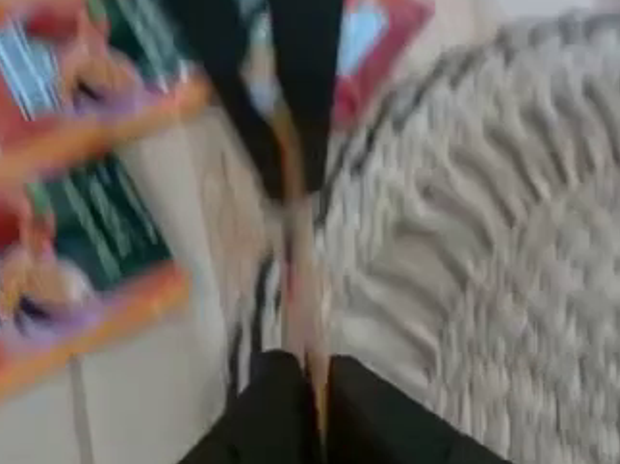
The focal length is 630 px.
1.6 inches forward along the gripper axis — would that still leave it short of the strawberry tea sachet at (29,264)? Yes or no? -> yes
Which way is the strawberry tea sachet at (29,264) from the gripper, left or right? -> left
